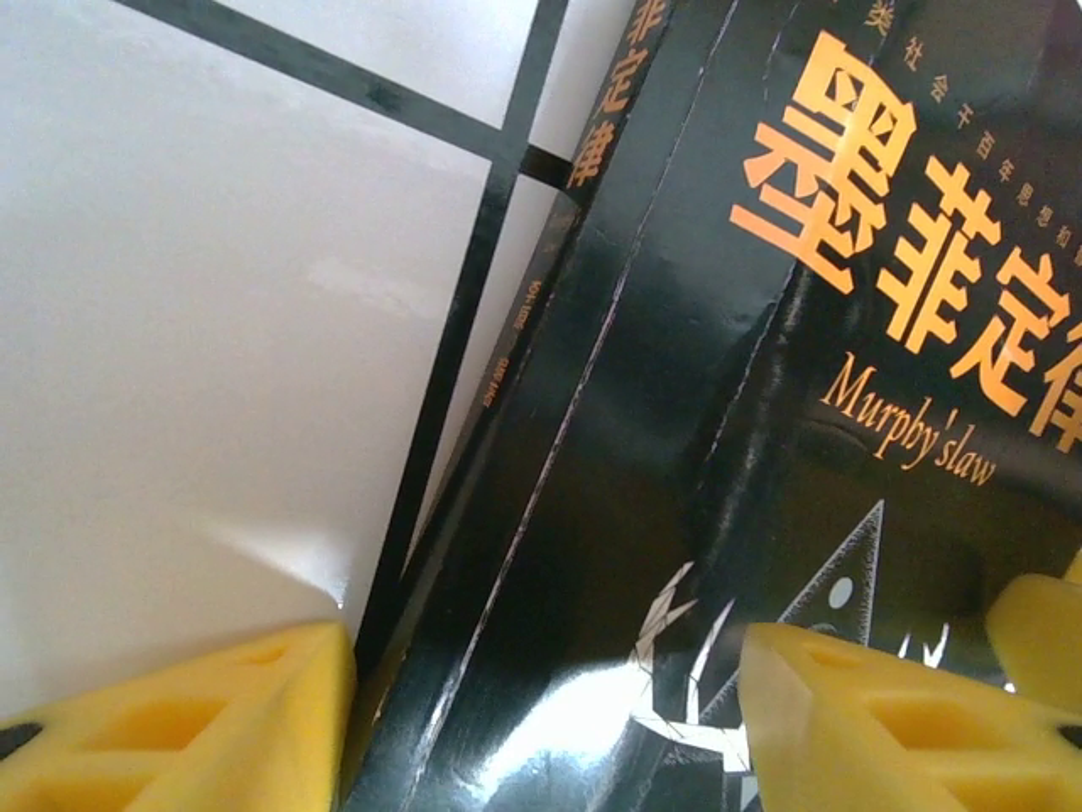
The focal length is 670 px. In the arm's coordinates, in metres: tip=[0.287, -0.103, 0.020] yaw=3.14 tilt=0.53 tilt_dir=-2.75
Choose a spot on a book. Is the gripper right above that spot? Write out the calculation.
Book: at (790, 405)
Where the gripper would land: (547, 653)
Error right in the image ≈ 0.036 m
Error up in the image ≈ 0.032 m
Image right, in the arm's axes = (cos(yaw), sin(yaw)) = (cos(3.14), sin(3.14)) = (-1.000, 0.002)
Image up, in the arm's axes = (-sin(yaw), cos(yaw)) = (-0.002, -1.000)
Move = error right × image right + error up × image up = 0.036 × (-1.000, 0.002) + 0.032 × (-0.002, -1.000) = (-0.036, -0.032) m
Goal = tip + move = (0.287, -0.103) + (-0.036, -0.032) = (0.251, -0.135) m
Distance to move = √((-0.036)² + (-0.032)²) = 0.048 m
Lined up (within 0.02 m)? 0.048 ≥ 0.02, so no
